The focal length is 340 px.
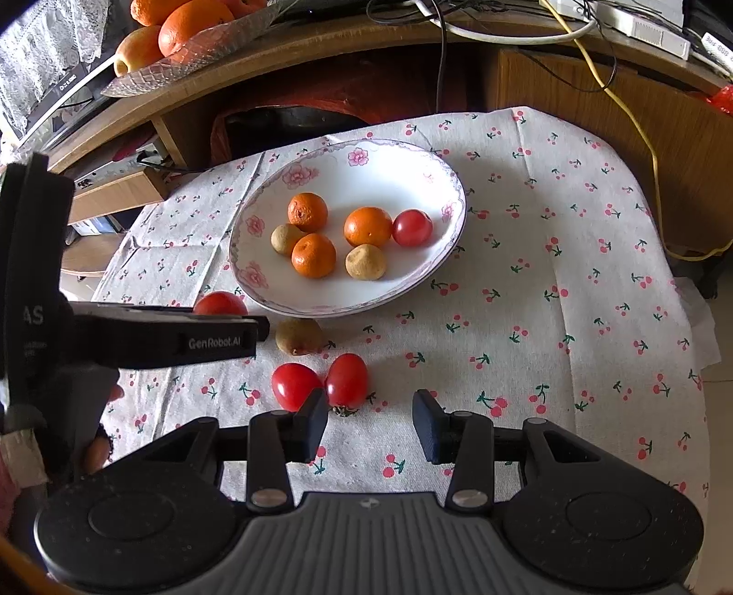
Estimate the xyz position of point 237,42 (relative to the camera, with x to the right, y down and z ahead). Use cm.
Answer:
(-14.0, -29.5, 25.5)

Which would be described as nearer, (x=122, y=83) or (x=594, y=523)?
(x=594, y=523)

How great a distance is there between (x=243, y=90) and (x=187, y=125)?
98 millimetres

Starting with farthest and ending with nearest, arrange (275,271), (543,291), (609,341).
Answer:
1. (275,271)
2. (543,291)
3. (609,341)

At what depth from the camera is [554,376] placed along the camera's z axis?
0.187 meters

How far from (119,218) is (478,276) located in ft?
2.488

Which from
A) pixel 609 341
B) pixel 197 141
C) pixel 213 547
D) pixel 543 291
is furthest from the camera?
pixel 197 141

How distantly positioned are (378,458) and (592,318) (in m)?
0.168

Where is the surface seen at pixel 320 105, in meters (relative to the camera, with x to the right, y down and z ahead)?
(-0.057, -0.251, 0.342)

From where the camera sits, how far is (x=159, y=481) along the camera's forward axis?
0.054 m

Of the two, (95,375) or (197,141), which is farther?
(197,141)

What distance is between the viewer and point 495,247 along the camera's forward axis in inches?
9.47

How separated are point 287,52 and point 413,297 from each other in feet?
0.871

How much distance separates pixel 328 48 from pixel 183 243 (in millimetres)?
249

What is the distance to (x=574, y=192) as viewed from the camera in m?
0.247

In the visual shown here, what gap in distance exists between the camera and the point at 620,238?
217 millimetres

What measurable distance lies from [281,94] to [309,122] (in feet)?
0.186

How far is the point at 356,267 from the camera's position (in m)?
0.225

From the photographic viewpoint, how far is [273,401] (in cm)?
21.8

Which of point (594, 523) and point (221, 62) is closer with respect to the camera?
point (594, 523)

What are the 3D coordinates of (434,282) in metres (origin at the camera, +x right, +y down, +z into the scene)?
(0.046, -0.025, 0.238)

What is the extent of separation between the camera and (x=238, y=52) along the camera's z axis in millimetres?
266

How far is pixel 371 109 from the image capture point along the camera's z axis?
348mm
